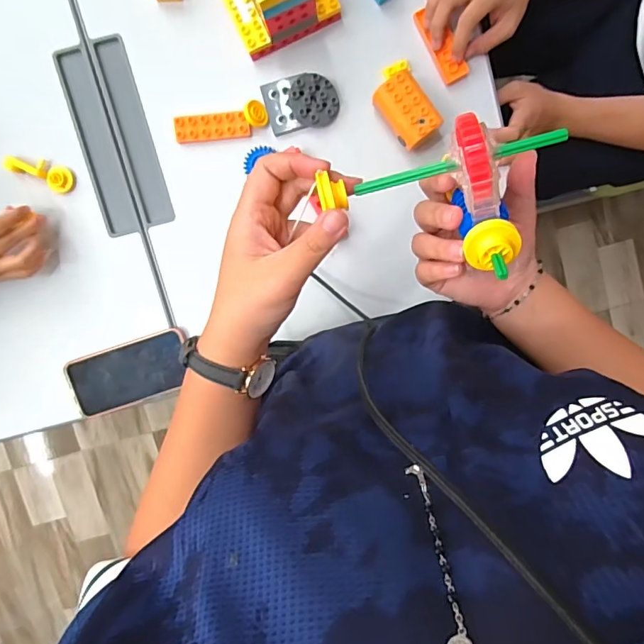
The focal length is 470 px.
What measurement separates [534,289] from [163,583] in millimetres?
296

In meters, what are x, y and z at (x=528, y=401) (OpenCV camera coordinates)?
(0.099, 0.038, 0.218)

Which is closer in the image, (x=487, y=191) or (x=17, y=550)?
(x=487, y=191)

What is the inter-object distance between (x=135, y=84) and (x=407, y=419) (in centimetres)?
57.4

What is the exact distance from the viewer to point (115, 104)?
0.61 m

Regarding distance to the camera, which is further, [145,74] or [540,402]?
[145,74]

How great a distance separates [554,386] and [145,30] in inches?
25.27

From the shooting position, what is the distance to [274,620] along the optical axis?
178 millimetres

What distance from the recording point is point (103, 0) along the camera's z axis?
0.59 metres

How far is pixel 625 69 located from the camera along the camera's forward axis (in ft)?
2.20

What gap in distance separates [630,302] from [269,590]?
132.2 cm

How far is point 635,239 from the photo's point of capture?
1176mm

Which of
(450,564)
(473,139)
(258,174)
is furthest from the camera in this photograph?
(258,174)

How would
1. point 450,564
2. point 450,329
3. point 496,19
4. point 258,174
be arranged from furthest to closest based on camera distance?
point 496,19
point 450,329
point 258,174
point 450,564

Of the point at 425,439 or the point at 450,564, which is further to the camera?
the point at 425,439

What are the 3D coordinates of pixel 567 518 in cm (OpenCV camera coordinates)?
(9.4, 7.5, 17.4)

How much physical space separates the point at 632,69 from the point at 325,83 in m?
0.48

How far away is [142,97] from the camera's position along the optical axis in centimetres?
60.9

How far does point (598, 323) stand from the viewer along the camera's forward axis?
332mm

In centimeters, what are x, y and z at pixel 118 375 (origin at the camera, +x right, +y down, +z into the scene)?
(-26.9, 7.1, 65.9)

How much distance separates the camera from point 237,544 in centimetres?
20.2

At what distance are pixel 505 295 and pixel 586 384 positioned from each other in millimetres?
139

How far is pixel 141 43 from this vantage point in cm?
60.1
